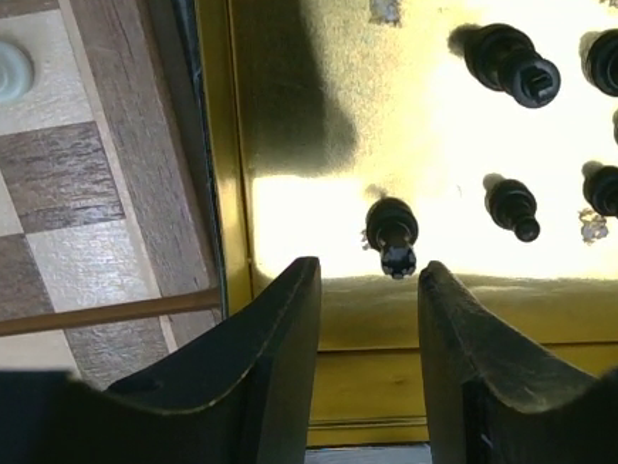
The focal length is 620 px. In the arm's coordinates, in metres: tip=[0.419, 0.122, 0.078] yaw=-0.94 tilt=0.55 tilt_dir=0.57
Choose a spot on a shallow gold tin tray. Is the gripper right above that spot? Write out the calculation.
Shallow gold tin tray: pixel (357, 118)
Going straight down, the gripper lands at: (360, 195)
Error right in the image: about -0.001 m
Error up in the image: about 0.026 m
Image right, in the arm's axes = (cos(yaw), sin(yaw)) = (cos(-0.94), sin(-0.94)) = (0.590, -0.808)
Image up, in the arm's axes = (-sin(yaw), cos(yaw)) = (0.808, 0.590)
Move = error right * image right + error up * image up = -0.001 * (0.590, -0.808) + 0.026 * (0.808, 0.590) = (0.020, 0.016) m
Goal = tip + move = (0.419, 0.122) + (0.020, 0.016) = (0.439, 0.138) m
Distance to move = sqrt(0.020^2 + 0.016^2) = 0.026 m
Lined up (within 0.02 m)? 0.026 >= 0.02, so no
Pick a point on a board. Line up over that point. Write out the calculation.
Board: pixel (10, 211)
Going straight down, the gripper lands at: (360, 195)
Error right in the image: about -0.102 m
Error up in the image: about 0.004 m
Image right, in the arm's axes = (cos(yaw), sin(yaw)) = (cos(-0.94), sin(-0.94)) = (0.590, -0.808)
Image up, in the arm's axes = (-sin(yaw), cos(yaw)) = (0.808, 0.590)
Move = error right * image right + error up * image up = -0.102 * (0.590, -0.808) + 0.004 * (0.808, 0.590) = (-0.057, 0.085) m
Goal = tip + move = (0.419, 0.122) + (-0.057, 0.085) = (0.362, 0.207) m
Distance to move = sqrt((-0.057)^2 + 0.085^2) = 0.102 m
Already lined up (within 0.02 m)? 0.102 >= 0.02, so no
